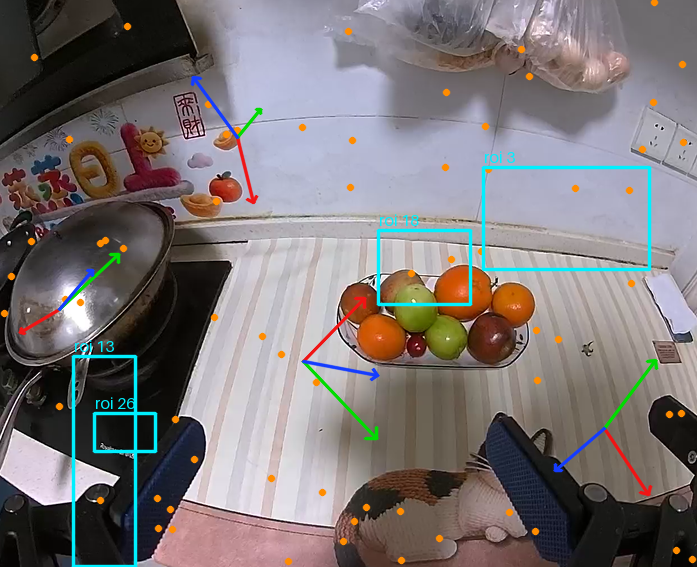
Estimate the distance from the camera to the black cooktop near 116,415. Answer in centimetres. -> approx. 40.0 centimeters
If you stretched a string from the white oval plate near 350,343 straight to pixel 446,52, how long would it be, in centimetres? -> approx. 38.4 centimeters
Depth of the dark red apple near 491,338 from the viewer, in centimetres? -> approx. 40.8 centimeters
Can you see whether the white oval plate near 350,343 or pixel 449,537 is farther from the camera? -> the white oval plate near 350,343
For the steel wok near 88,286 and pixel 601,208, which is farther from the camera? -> pixel 601,208
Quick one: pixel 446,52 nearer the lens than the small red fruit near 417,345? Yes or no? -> yes
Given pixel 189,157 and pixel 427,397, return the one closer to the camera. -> pixel 427,397
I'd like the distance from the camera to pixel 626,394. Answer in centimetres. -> approx. 39.1 centimeters
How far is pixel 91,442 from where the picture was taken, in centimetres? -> approx. 36.8 centimeters
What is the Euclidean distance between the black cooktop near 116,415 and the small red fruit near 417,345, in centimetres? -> approx. 45.1 centimeters
